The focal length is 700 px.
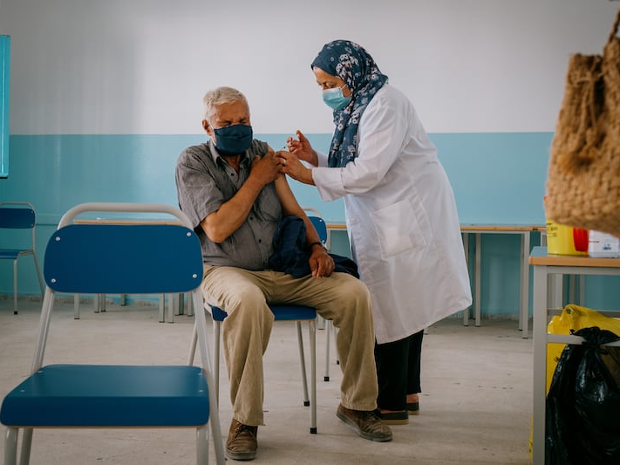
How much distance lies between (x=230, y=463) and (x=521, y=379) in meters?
1.71

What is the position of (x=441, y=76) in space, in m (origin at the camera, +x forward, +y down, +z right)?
(5.23, -1.17, 0.99)

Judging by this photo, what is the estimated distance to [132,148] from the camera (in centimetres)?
575

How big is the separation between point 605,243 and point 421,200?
30.7 inches

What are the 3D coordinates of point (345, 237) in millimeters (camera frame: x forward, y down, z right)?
(5442, 41, 278)

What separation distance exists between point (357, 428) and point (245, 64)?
12.3ft

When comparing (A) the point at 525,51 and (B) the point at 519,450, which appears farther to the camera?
(A) the point at 525,51

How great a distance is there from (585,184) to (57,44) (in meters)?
5.74

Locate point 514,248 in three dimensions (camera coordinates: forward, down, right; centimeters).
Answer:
(508, 11, 149)

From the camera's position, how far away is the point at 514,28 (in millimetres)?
5115

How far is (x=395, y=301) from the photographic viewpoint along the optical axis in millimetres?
2547

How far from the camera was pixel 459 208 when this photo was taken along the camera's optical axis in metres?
5.22

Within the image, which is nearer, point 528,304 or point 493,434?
point 493,434

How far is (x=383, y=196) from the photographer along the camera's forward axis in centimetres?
258

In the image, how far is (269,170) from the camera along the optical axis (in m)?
2.52

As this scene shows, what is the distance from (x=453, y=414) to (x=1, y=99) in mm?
4130

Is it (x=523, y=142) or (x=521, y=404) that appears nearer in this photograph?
(x=521, y=404)

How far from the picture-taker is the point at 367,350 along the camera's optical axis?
2.32m

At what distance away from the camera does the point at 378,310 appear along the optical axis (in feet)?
8.44

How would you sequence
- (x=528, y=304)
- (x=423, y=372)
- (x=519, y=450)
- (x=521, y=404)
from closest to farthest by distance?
(x=519, y=450), (x=521, y=404), (x=423, y=372), (x=528, y=304)

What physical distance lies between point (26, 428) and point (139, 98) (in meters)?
4.53

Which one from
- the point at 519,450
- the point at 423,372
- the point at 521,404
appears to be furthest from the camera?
the point at 423,372

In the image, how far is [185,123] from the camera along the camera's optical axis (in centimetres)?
566
